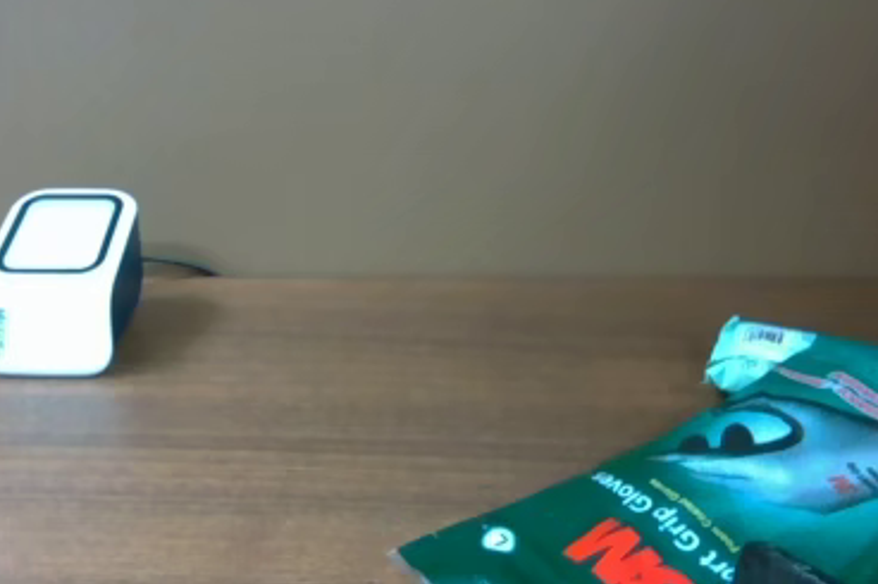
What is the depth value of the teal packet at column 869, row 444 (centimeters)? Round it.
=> 35 cm
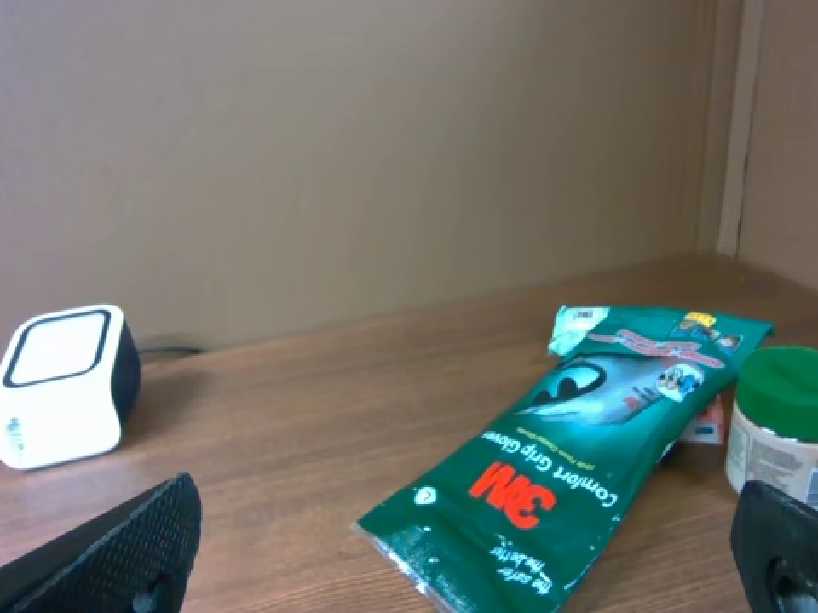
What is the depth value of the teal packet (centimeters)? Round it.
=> 32 cm
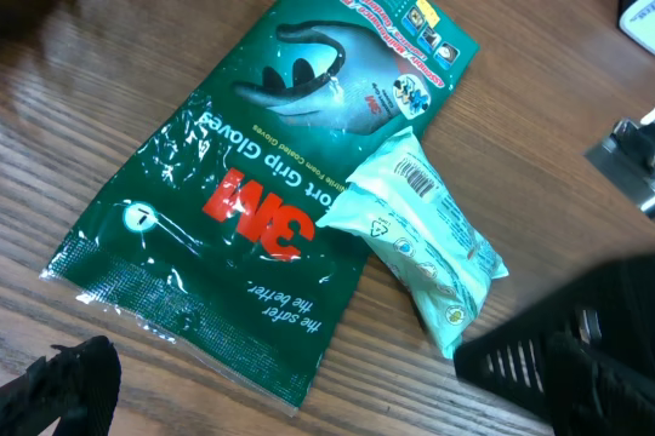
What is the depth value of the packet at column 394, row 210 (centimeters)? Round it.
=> 21 cm
